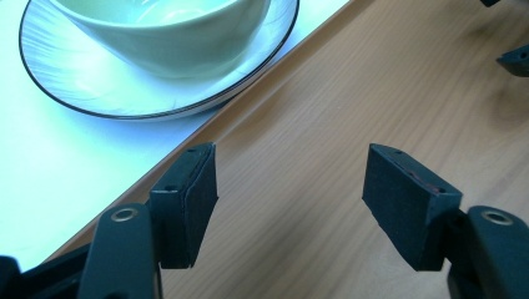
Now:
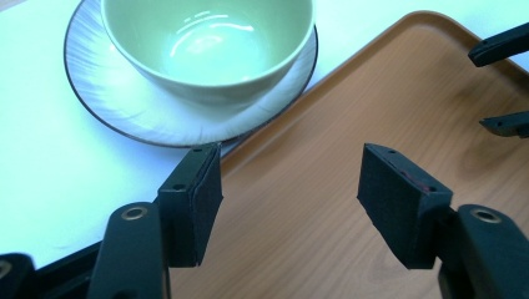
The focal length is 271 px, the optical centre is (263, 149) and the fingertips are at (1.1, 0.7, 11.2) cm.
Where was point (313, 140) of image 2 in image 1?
[306, 102]
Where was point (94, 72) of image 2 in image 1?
[52, 55]
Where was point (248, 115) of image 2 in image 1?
[225, 82]
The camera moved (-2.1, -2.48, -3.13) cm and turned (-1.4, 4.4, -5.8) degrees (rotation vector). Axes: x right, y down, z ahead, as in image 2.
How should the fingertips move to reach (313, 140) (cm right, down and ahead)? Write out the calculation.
In image 1: (306, 102)
Lens distortion: small
Without the rotation = (306, 102) rotated by (1.4, -4.4, 5.8) degrees = (290, 99)
Disparity in y = 99 - 140 = -41 px
Pixels from centre = 99 - 149 = -50 px
Depth = (focal length × move down - pixels from centre × move ahead) / disparity = (271 × (-2.48) - (-50) × (-3.13)) / (-41) = (-672.08 - 156.5) / (-41) = -828.58 / (-41) = 20.2 cm
Right of the camera = (x - centre x) × depth / focal length = (313 - 263) × 20.2 / 271 = 3.7 cm
Down from the camera = (y - centre y) × depth / focal length = (140 - 149) × 20.2 / 271 = -0.7 cm
Offset = (right, down, depth) - fingertips = (3.7, -0.7, 20.2) - (1.1, 0.7, 11.2) = (2.6, -1.4, 9.0) cm
Would the fingertips close on that exact spot? no
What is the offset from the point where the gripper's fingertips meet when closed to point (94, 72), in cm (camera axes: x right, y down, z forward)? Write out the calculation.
In image 1: (52, 55)
Lens distortion: small
Without the rotation = (52, 55) rotated by (1.4, -4.4, 5.8) degrees = (26, 17)
Disparity in x = 26 - 94 = -68 px
Pixels from centre = 26 - 263 = -237 px
Depth = (focal length × move right - pixels from centre × move ahead) / disparity = (271 × (-2.1) - (-237) × (-3.13)) / (-68) = (-569.1 - 741.81) / (-68) = -1310.91 / (-68) = 19.3 cm
Right of the camera ≈ -12.2 cm
Down from the camera ≈ -5.5 cm
Offset = (right, down, depth) - fingertips = (-12.2, -5.5, 19.3) - (1.1, 0.7, 11.2) = (-13.3, -6.2, 8.1) cm
Would the fingertips close on that exact spot? no
